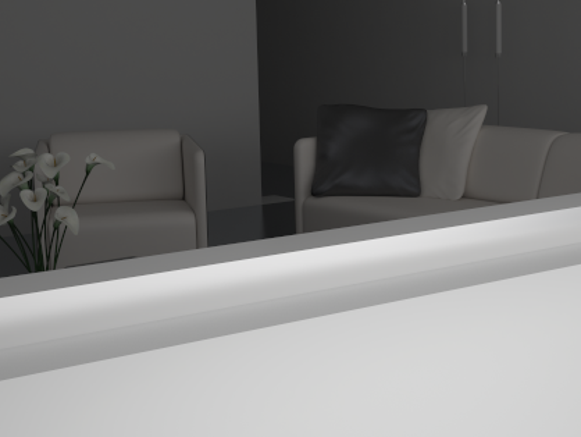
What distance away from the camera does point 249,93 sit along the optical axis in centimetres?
827

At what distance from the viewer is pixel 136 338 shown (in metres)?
1.48

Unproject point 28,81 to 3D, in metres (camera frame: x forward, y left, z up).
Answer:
(7.42, 1.54, 0.81)

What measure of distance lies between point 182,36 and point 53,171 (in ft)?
12.4

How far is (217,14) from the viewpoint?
26.5 feet

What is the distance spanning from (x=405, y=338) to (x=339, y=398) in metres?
0.17

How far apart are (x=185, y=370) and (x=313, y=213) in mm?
4077

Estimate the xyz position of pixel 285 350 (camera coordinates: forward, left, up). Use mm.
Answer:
(2074, 7, -220)

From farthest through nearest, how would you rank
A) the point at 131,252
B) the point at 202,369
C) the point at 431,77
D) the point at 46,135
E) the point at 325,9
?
1. the point at 325,9
2. the point at 431,77
3. the point at 46,135
4. the point at 131,252
5. the point at 202,369

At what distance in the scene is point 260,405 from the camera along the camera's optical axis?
6.75ft

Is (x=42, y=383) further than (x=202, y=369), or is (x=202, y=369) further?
(x=202, y=369)

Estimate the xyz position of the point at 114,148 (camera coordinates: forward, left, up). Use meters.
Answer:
(6.18, 0.86, 0.35)

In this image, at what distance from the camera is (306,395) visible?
211cm

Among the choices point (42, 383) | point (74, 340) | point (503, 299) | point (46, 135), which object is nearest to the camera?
point (74, 340)

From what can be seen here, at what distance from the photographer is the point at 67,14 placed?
24.6 ft

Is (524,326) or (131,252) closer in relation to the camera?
(524,326)

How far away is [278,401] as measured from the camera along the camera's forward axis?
208 centimetres

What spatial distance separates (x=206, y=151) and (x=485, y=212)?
6260 millimetres

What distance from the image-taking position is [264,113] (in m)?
10.9

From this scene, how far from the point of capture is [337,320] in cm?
213

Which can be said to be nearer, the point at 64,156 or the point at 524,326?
the point at 524,326

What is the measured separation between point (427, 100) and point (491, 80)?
0.72 m

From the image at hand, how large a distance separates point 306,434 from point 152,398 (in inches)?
12.3
